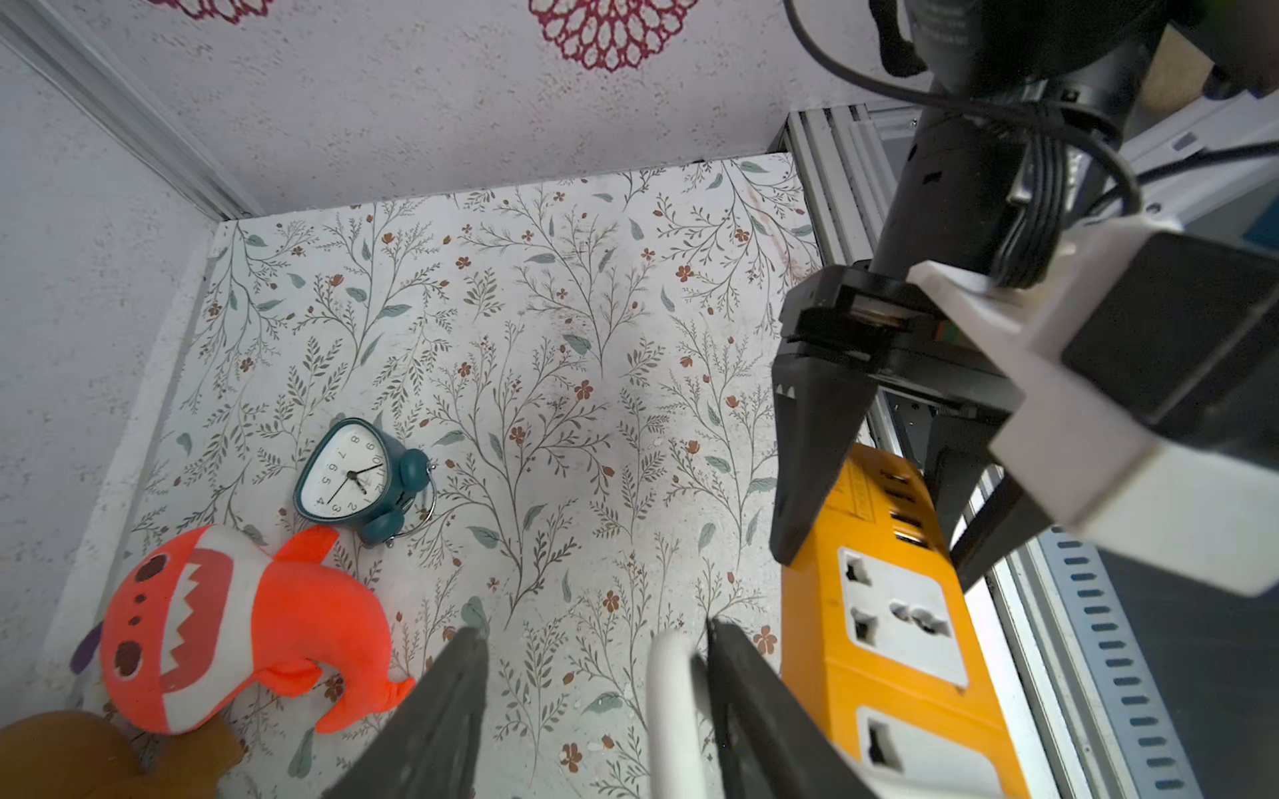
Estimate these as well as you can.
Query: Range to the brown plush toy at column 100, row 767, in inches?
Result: roughly 12.3 in
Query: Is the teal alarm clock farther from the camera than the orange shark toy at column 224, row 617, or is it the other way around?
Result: the teal alarm clock
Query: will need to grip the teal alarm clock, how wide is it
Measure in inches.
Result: roughly 3.7 in
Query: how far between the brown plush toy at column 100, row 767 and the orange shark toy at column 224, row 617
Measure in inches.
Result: roughly 5.3 in
